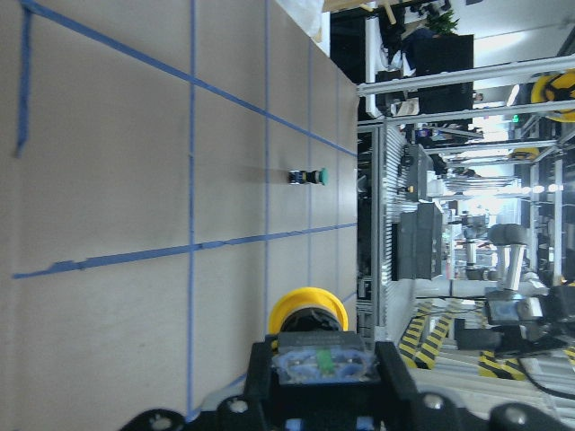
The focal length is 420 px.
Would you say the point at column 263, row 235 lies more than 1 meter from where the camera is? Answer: no
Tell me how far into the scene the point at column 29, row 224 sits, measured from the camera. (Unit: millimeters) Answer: 366
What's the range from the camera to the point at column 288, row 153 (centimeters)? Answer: 87.2
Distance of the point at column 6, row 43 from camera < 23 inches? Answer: yes
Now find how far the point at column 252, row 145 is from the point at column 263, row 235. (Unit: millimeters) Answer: 165
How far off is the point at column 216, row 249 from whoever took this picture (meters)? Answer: 0.630
